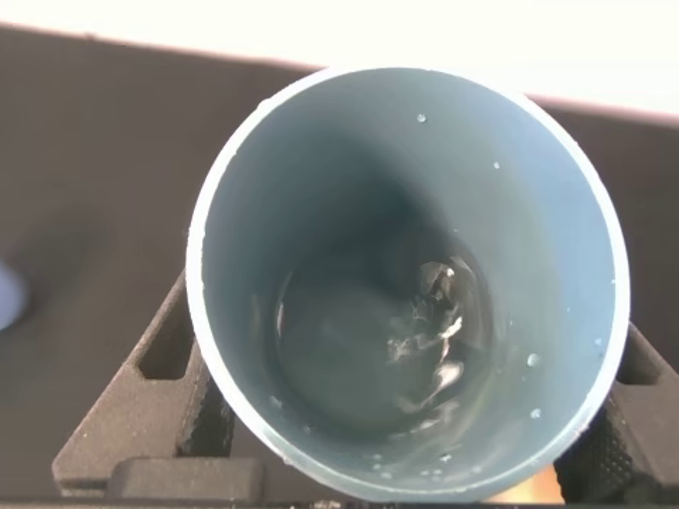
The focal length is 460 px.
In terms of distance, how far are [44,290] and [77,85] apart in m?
0.23

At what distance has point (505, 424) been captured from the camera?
0.09 meters

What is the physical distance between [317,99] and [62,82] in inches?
20.30

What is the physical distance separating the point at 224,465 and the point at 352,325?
3.29 inches

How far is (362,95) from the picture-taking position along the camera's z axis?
0.10 m

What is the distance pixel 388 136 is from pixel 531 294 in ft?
0.17

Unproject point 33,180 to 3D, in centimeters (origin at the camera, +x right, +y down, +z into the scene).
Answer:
(-29.3, -7.1, 44.3)

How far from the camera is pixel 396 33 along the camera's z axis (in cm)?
47.1

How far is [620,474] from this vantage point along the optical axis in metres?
0.08

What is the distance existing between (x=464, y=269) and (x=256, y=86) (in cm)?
37.7

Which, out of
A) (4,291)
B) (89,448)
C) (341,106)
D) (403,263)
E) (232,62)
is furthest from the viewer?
(232,62)

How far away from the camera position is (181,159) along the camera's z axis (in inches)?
16.94

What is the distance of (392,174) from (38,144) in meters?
0.47

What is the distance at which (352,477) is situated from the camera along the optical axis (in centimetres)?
6.9

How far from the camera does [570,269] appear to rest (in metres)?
0.09

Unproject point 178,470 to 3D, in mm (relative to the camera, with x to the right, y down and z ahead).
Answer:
(-25, 34, 71)

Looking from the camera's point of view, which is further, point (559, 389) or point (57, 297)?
point (57, 297)

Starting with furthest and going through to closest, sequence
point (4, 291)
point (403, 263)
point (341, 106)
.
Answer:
1. point (4, 291)
2. point (403, 263)
3. point (341, 106)

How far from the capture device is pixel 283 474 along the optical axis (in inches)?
12.47

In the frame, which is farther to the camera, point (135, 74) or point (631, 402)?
point (135, 74)

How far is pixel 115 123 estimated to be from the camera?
1.508 feet

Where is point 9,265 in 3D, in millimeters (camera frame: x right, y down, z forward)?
(-291, 9, 407)

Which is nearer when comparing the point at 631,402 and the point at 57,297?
the point at 631,402
